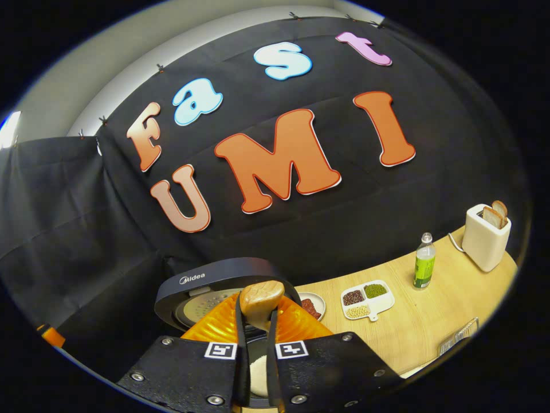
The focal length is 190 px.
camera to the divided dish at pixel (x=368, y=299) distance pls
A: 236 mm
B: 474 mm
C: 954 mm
B
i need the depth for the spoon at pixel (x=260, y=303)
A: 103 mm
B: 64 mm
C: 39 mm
A
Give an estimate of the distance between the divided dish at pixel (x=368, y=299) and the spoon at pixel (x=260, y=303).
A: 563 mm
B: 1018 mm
A
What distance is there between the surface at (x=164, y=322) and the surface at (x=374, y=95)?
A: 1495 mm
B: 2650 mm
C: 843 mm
A
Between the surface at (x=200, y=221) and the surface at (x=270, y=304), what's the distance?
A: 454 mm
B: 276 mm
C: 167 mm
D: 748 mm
D
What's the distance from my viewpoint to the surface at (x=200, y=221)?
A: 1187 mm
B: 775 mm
B
